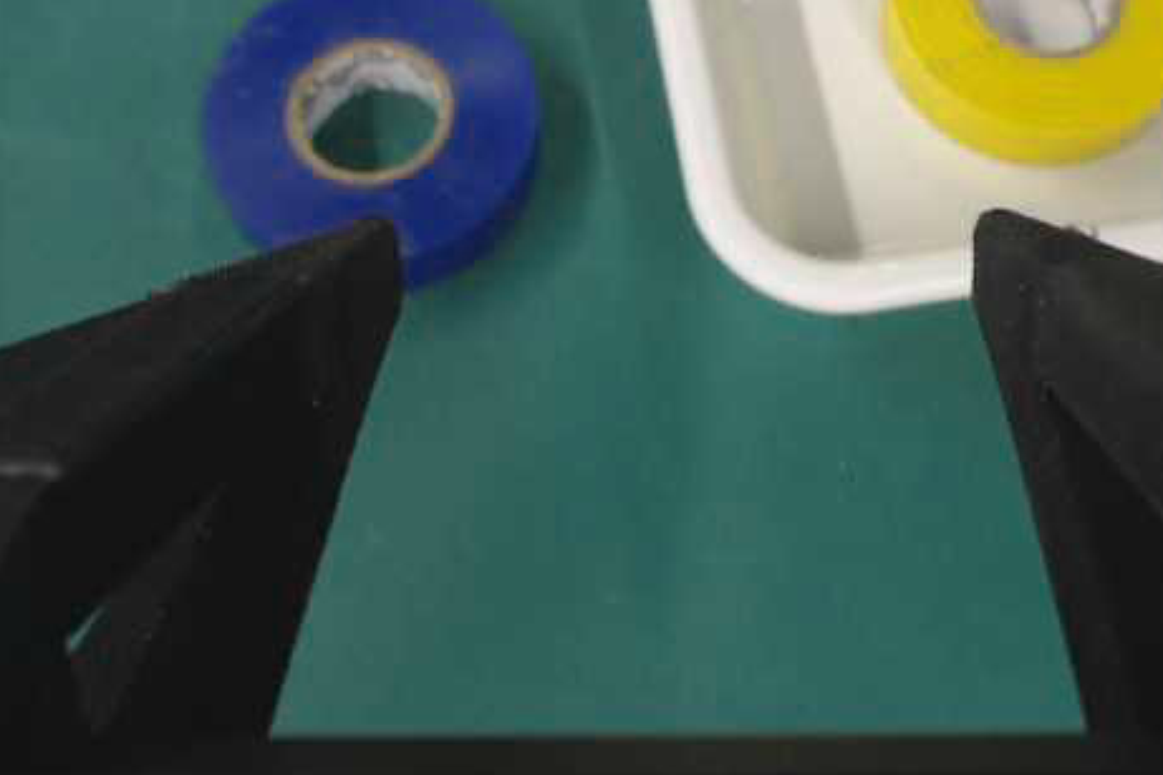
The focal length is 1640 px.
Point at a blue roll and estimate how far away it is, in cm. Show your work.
Pixel: (382, 29)
Edge pixels: (215, 74), (533, 163)
Span in pixels = √((533 − 215)² + (163 − 74)²) = 330 px
Real span ≈ 7.4 cm
Depth = focal length × real span ÷ span in pixels = 1640 × 7.4 ÷ 330 = 36.8 cm
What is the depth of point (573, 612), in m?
0.34
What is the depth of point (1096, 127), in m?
0.37
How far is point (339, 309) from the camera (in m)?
0.14
